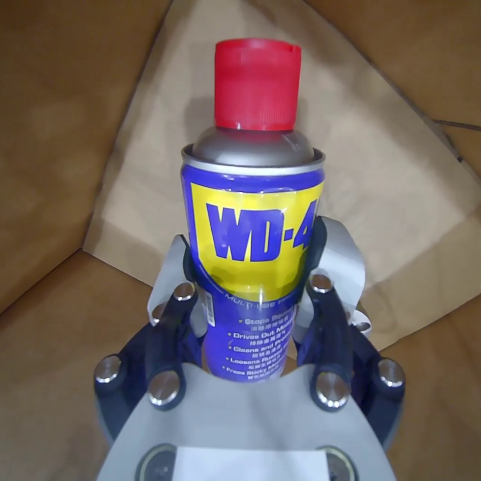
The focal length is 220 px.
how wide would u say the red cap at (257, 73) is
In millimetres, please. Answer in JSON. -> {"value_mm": 30}
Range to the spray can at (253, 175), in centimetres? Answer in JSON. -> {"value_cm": 7.4}
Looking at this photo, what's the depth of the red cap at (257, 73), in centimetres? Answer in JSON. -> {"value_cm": 7.0}
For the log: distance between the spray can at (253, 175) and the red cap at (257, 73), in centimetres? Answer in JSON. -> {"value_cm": 3.3}
